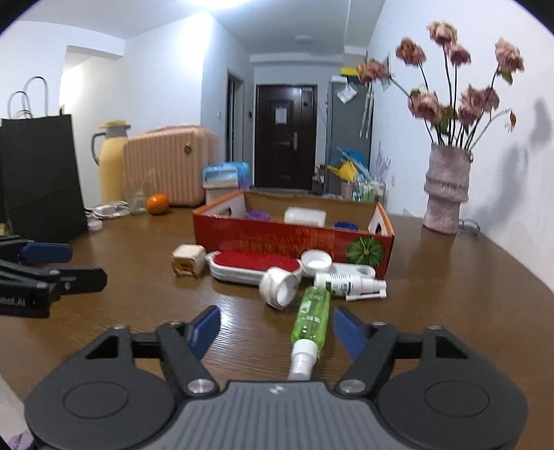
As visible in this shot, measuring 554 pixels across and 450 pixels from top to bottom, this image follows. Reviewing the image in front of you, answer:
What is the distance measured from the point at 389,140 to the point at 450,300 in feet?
6.961

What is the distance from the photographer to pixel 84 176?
3.097 meters

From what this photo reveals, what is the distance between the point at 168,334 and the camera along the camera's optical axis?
3.24 inches

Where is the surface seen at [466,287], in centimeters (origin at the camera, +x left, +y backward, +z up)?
(-31.6, -34.6, -6.3)

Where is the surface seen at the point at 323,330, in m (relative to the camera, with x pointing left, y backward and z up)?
(-0.043, -0.236, -0.077)

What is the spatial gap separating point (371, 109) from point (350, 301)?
3.093 metres

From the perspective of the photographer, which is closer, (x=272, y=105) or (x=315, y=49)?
(x=315, y=49)

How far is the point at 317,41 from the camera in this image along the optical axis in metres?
3.050

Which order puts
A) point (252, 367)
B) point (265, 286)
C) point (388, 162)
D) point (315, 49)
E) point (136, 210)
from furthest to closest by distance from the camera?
point (315, 49) > point (388, 162) > point (136, 210) > point (265, 286) > point (252, 367)

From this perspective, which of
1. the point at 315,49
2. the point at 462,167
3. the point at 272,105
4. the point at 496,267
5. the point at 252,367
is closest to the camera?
the point at 252,367

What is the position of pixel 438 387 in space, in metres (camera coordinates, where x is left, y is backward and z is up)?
(-0.040, -0.048, -0.035)

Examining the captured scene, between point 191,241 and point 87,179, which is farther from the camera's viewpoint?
point 87,179

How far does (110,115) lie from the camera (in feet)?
8.802

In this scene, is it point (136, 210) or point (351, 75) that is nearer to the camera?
point (136, 210)

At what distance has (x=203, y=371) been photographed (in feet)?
0.206

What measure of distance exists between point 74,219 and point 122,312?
0.431m

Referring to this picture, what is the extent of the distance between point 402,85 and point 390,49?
1.825 ft

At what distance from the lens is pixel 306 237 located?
38.5cm

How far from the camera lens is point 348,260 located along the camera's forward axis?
1.254 feet

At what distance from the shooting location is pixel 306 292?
0.961 feet

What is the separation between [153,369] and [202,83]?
314.2cm

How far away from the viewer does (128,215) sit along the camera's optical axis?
669mm

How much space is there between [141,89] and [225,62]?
1231 mm
